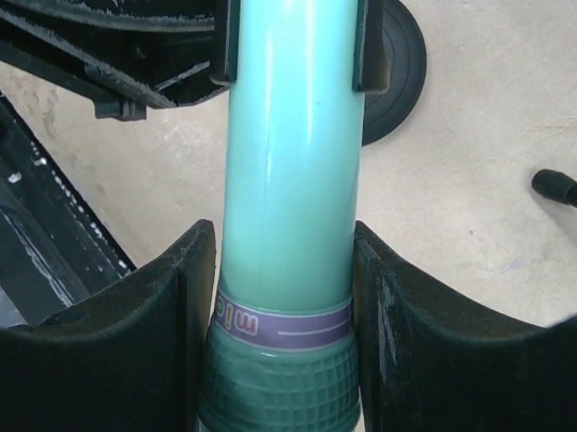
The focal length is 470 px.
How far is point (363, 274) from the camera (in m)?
0.112
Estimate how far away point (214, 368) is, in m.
0.111
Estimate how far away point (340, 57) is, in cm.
10.5
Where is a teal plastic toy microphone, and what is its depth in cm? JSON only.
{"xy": [278, 383], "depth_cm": 10.5}
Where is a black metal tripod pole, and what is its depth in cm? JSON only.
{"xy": [556, 186], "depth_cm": 28.7}
